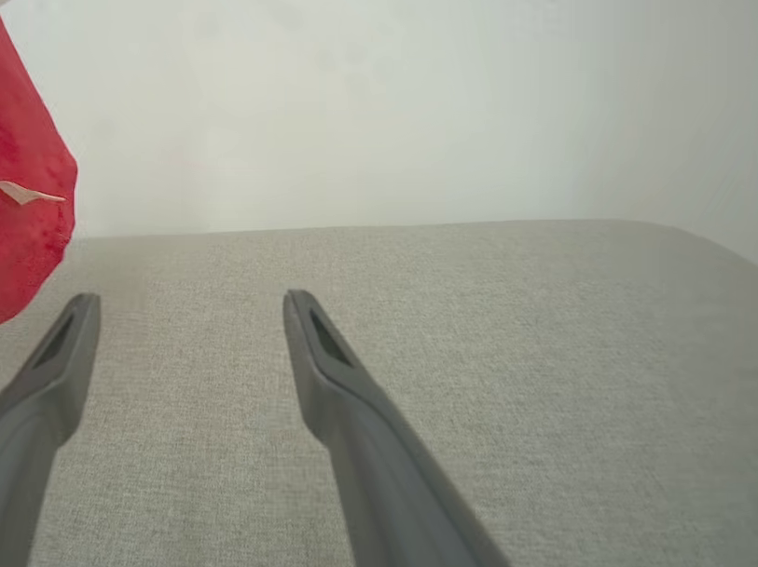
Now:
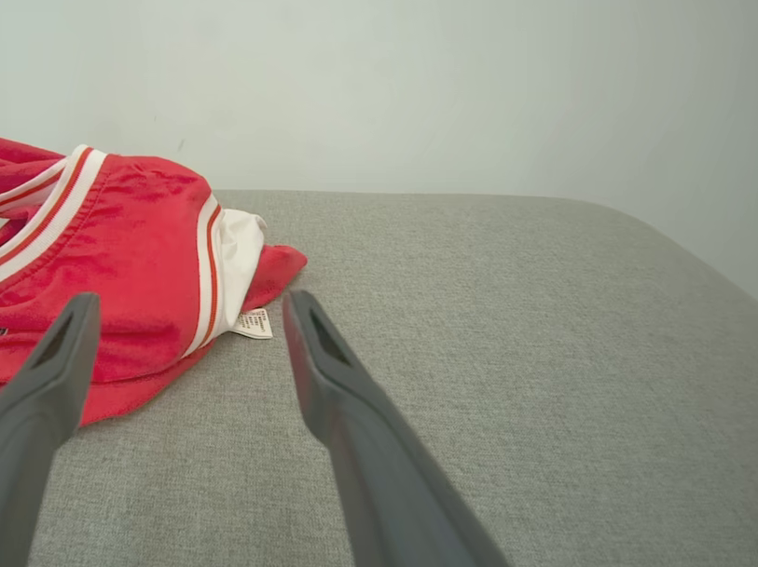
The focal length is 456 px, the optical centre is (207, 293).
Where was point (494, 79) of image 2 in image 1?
[529, 102]
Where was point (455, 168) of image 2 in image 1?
[495, 193]
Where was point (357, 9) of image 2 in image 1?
[382, 44]
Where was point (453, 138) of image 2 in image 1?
[490, 163]
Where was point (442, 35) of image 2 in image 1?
[471, 62]
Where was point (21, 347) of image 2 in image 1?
hidden
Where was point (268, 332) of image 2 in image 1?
hidden
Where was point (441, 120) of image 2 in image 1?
[476, 146]
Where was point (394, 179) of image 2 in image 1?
[431, 207]
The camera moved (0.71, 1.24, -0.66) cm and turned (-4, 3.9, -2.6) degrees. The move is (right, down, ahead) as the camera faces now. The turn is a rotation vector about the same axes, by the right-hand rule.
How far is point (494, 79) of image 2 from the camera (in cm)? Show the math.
Match in image 1: (529, 102)
Lens distortion: small
Corrected for the turn = (529, 102) rotated by (4, -3.9, 2.6) degrees = (502, 87)
Parallax in x = 502 - 494 = 8 px, too small to triangulate
Estimated depth ≈ 52.1 cm
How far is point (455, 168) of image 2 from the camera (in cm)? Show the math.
Match in image 1: (495, 193)
Lens distortion: small
Corrected for the turn = (495, 193) rotated by (4, -3.9, 2.6) degrees = (462, 176)
Parallax in y = 176 - 168 = 8 px, too small to triangulate
Estimated depth ≈ 58.3 cm
